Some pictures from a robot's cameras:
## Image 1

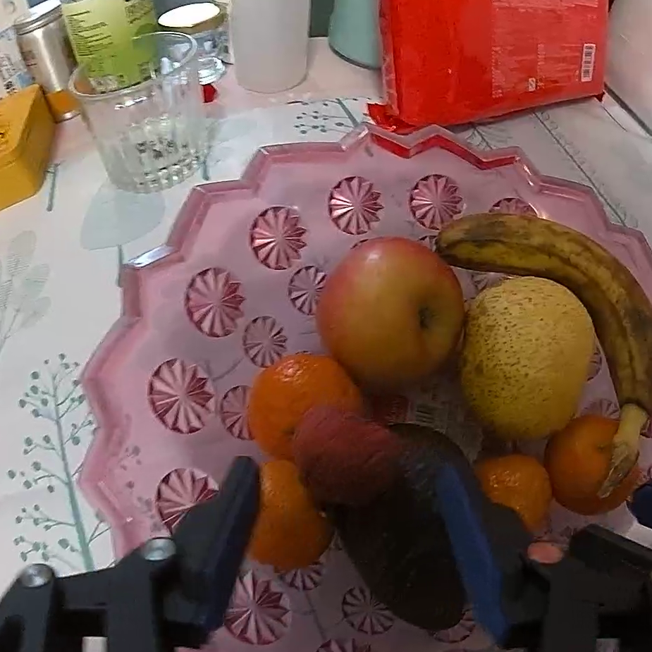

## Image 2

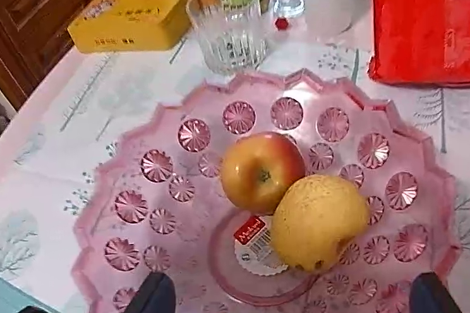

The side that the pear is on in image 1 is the right.
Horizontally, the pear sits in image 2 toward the right.
